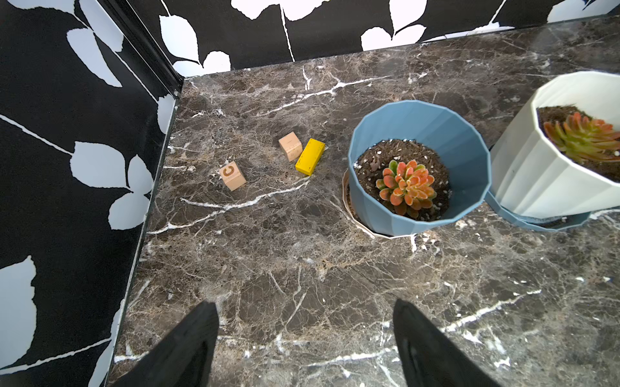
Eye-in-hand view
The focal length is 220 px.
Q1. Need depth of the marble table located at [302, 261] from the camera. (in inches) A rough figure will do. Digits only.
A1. 12

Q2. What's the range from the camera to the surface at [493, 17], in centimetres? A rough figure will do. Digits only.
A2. 46

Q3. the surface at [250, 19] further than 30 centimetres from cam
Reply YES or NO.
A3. YES

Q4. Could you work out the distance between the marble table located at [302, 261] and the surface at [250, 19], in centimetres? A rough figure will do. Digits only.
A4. 45

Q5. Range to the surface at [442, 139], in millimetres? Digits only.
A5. 263

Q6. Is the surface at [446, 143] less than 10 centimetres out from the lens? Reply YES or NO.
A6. NO

